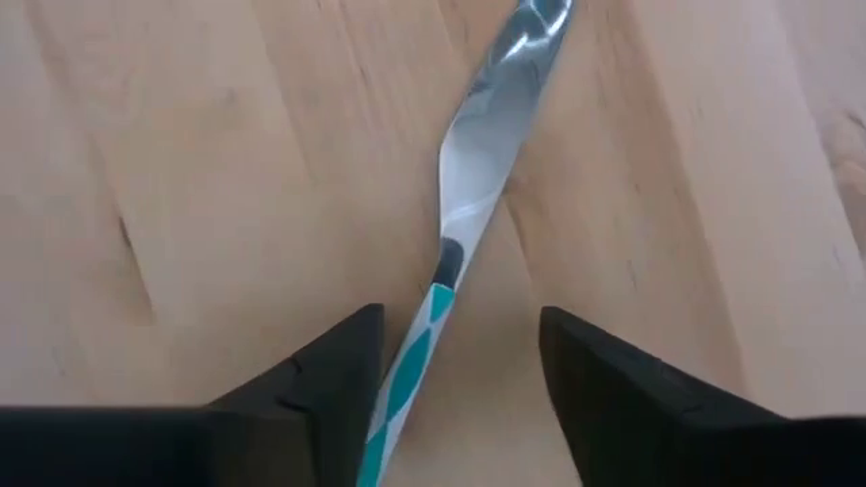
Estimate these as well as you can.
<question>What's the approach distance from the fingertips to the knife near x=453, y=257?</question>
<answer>about 0.005 metres</answer>
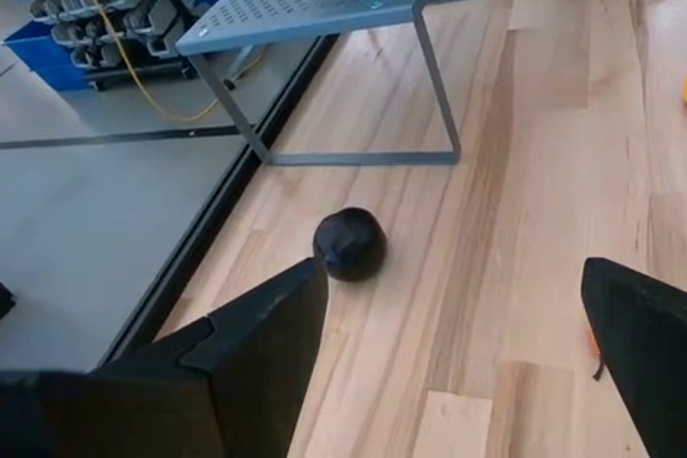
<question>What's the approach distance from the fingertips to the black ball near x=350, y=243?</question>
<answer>about 0.220 metres</answer>
